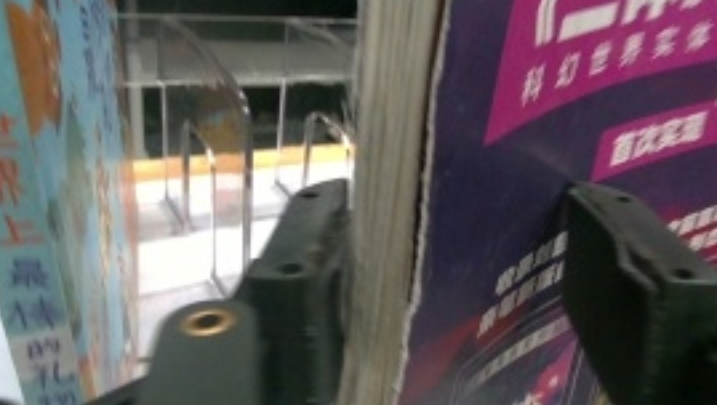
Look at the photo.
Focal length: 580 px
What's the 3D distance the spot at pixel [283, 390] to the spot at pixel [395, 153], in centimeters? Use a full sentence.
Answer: The vector from the spot at pixel [283, 390] to the spot at pixel [395, 153] has a length of 3.9 centimeters.
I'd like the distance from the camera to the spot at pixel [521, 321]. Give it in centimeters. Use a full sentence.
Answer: The depth of the spot at pixel [521, 321] is 12.1 centimeters.
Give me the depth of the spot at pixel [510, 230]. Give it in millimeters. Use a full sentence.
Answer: The camera is separated from the spot at pixel [510, 230] by 96 millimeters.
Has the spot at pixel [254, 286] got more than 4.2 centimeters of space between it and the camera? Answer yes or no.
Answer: Yes.
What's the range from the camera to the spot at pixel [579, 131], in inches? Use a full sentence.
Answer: The z-distance from the camera to the spot at pixel [579, 131] is 4.0 inches.
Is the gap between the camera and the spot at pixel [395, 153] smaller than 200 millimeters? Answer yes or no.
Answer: Yes.
